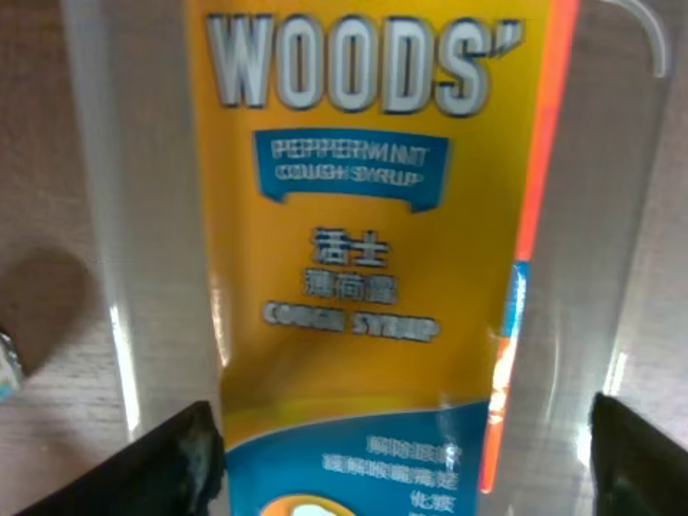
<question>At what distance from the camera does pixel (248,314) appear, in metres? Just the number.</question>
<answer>0.089</answer>
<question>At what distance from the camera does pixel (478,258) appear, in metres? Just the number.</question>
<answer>0.077</answer>
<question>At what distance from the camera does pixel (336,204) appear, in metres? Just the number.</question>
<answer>0.079</answer>
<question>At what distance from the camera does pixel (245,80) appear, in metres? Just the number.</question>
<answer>0.076</answer>
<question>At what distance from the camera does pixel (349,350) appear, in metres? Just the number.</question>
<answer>0.086</answer>
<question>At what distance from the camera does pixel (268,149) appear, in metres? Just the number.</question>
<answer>0.079</answer>
